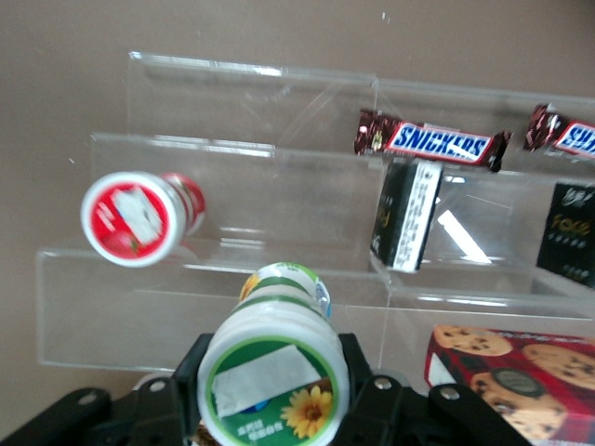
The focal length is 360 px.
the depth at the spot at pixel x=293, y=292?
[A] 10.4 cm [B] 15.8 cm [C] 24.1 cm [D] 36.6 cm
B
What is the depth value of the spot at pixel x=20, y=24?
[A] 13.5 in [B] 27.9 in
A
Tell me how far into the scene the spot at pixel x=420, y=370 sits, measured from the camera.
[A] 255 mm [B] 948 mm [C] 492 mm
A
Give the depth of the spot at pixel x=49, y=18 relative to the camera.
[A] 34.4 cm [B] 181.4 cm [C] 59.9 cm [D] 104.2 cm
A
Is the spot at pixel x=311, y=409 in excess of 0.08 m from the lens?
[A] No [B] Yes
B
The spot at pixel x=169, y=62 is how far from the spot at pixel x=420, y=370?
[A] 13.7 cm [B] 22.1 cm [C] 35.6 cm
C
